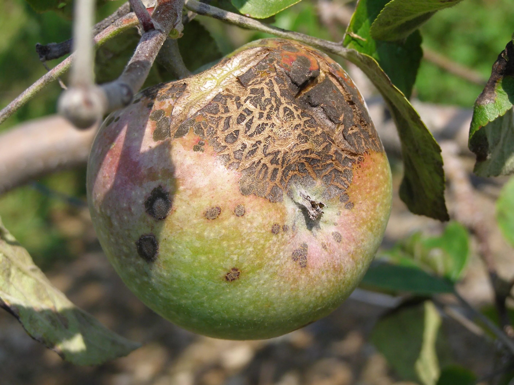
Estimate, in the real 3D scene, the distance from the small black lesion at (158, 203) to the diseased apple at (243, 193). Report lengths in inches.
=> About 0.8 inches.
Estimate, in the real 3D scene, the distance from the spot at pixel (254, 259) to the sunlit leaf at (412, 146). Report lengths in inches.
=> About 2.3 inches.
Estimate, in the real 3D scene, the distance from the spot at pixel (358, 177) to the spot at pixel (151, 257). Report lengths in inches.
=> About 2.0 inches.
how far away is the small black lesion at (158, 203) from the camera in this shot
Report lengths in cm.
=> About 17.0 centimetres.
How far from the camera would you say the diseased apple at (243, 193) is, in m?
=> About 0.169 metres.
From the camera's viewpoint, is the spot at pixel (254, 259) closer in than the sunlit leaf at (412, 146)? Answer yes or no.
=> Yes.
